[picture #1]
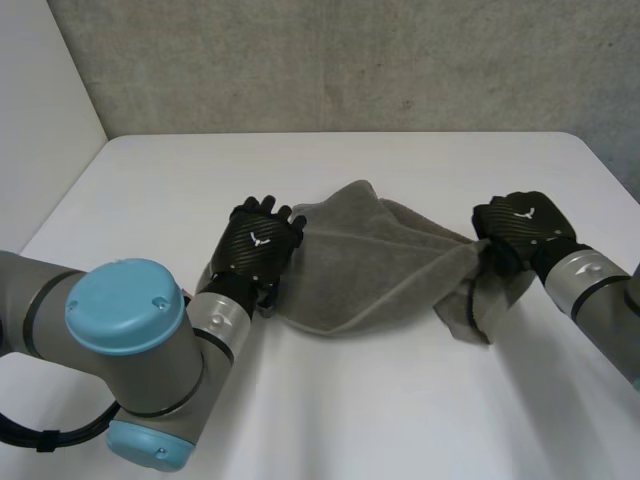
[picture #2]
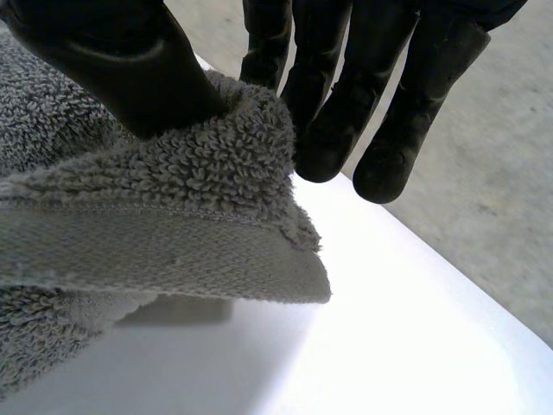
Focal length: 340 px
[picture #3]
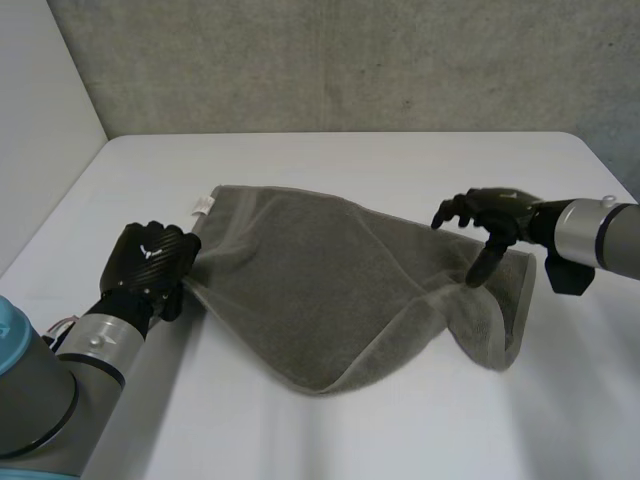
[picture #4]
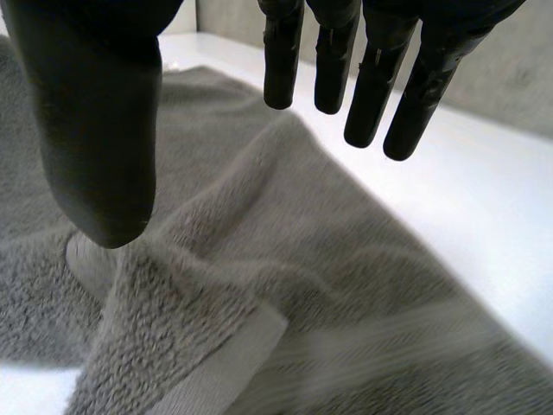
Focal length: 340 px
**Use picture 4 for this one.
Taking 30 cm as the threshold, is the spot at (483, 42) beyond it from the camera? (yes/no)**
yes

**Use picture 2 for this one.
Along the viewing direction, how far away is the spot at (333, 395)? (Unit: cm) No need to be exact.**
30

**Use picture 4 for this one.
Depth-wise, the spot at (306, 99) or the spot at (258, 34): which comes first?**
spot at (306, 99)

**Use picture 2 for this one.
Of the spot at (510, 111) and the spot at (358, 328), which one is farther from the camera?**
spot at (510, 111)

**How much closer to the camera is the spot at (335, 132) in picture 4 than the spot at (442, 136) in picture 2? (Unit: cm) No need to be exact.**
9

